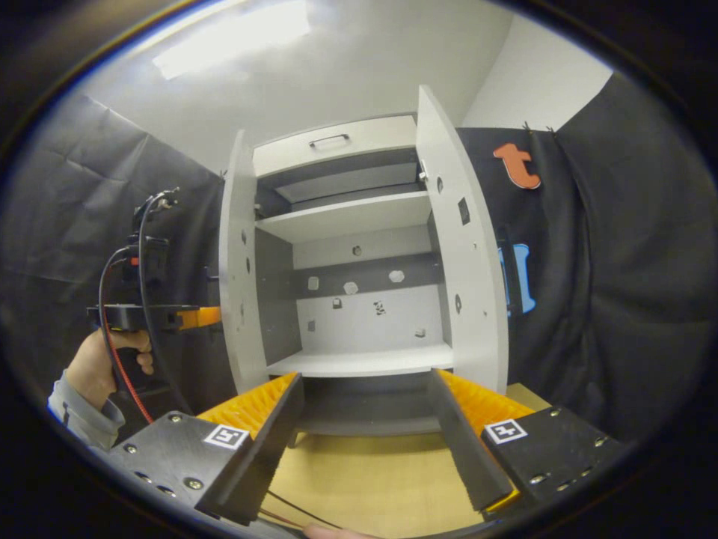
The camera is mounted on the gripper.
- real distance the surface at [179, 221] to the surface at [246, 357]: 0.802 metres.
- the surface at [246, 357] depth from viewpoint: 0.412 metres.
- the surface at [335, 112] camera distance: 1.901 metres.
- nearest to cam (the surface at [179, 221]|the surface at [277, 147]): The surface at [277, 147].
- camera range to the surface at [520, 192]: 0.831 metres.
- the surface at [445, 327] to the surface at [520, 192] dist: 0.736 metres.
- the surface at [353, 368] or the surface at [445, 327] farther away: The surface at [445, 327].
